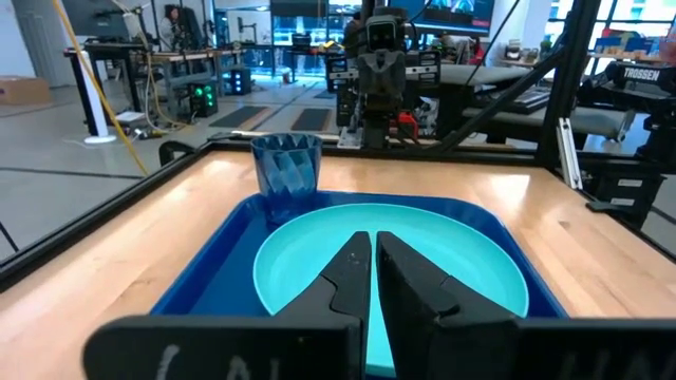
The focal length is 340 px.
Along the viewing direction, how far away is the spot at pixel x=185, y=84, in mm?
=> 4872 mm
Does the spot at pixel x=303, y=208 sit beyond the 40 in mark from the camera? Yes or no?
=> no
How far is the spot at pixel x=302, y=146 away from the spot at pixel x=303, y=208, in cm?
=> 8.5 cm
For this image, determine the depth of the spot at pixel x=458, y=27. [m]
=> 1.253 m
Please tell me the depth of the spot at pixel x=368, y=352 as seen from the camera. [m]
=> 0.258 m
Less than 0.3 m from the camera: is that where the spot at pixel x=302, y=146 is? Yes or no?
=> no
